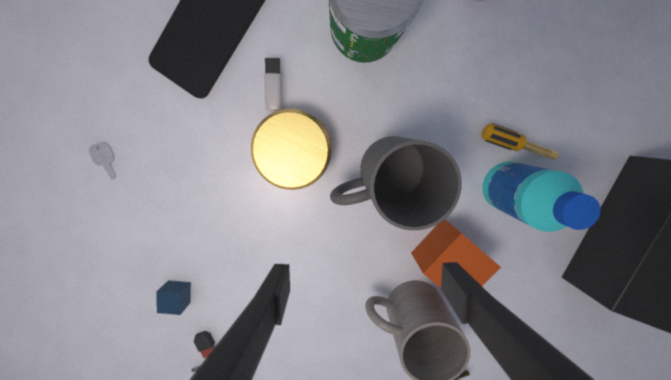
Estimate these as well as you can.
the point at [507, 208] distance from the point at [258, 61] (mm) = 305
measured depth of the plug at [273, 84] (mm) = 349
the bottle at [540, 197] depth (from camera) (mm) = 290
the mug at [405, 183] depth (from camera) (mm) = 379
farthest of the cube at [452, 250] and the point at [309, 210] = point at [309, 210]
the screwdriver at [513, 141] camera range (mm) = 354
